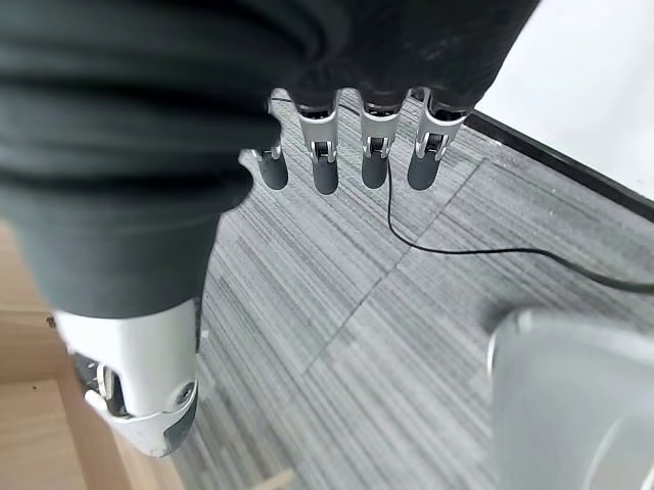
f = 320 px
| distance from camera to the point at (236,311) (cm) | 92.3 |
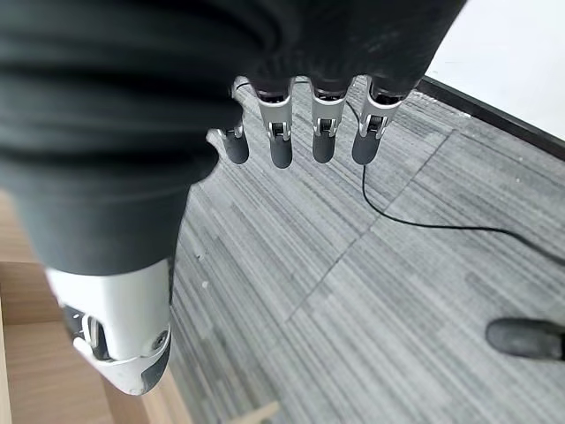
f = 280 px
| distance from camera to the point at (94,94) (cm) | 4.5 |
